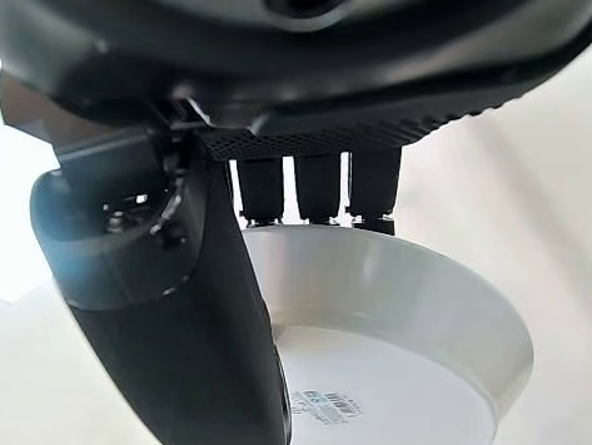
[INFO] the spot at pixel (287, 297) observed depth: 12.0 centimetres
[INFO] the spot at pixel (306, 267) distance to camera: 12.3 centimetres
[INFO] range to the spot at pixel (358, 154): 12.8 centimetres
[INFO] dist the spot at pixel (134, 314) to the spot at pixel (358, 154): 9.2 centimetres
[INFO] nearer of the spot at pixel (472, 371) and the spot at pixel (134, 314): the spot at pixel (134, 314)
[INFO] lens-to-spot at pixel (223, 146) distance: 8.9 centimetres
[INFO] estimated depth of the spot at pixel (351, 112): 5.8 centimetres
